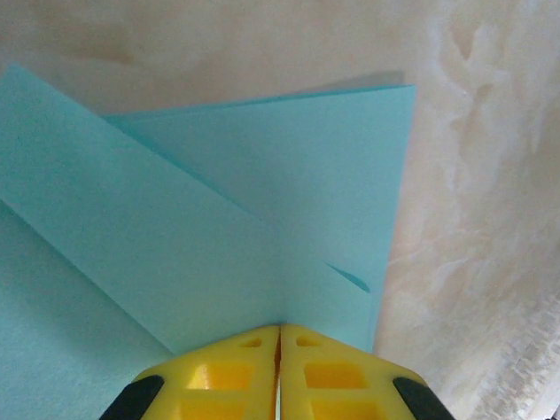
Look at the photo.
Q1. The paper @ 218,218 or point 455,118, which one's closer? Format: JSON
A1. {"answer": "paper @ 218,218"}

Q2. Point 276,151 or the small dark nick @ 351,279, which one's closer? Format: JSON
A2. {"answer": "point 276,151"}

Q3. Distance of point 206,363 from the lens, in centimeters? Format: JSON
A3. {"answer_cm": 7}

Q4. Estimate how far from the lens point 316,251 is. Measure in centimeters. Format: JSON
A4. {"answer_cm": 9}

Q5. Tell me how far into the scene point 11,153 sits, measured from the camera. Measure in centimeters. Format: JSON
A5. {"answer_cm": 5}

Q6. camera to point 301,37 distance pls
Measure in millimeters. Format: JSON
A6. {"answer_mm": 65}

